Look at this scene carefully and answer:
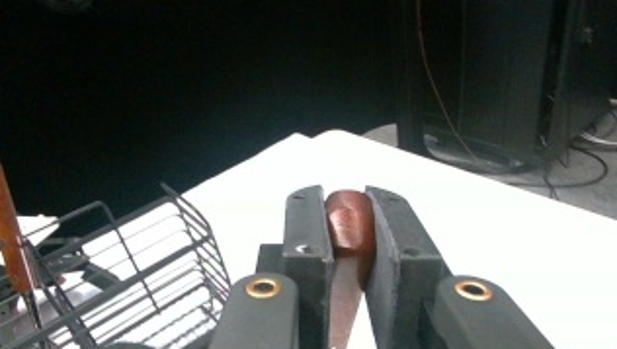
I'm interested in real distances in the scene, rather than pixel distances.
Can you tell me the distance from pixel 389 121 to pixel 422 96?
157 mm

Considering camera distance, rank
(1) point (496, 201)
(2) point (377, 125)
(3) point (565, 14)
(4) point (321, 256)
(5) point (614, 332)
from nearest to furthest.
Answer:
(4) point (321, 256)
(5) point (614, 332)
(1) point (496, 201)
(3) point (565, 14)
(2) point (377, 125)

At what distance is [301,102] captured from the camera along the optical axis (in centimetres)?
133.4

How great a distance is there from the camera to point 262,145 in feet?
4.181

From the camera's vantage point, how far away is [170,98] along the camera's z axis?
1.052m

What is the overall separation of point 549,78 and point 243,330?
164.3 cm

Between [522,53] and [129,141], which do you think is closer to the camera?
[129,141]

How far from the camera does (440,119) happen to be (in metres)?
1.697

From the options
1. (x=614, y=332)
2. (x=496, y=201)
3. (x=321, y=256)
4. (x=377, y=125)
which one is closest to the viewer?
(x=321, y=256)

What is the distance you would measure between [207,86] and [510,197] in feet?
2.744

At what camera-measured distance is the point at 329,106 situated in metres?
1.415

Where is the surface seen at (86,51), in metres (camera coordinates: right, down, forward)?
(-0.473, -0.262, 0.901)

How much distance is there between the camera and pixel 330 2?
130.3 cm

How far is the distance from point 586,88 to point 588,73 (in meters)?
0.071

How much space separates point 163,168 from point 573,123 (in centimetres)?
148.2

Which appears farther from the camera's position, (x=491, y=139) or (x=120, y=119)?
(x=491, y=139)

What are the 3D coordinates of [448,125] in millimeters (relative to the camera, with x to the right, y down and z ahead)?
(548, -191, 1688)

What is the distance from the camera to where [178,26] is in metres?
1.017

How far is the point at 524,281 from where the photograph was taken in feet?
1.225

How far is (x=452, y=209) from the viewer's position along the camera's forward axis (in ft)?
1.565

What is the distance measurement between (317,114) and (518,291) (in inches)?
42.36

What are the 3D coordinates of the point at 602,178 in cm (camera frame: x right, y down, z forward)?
(108.8, 1.5, 158.4)

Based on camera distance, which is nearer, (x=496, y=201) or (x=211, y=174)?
(x=496, y=201)
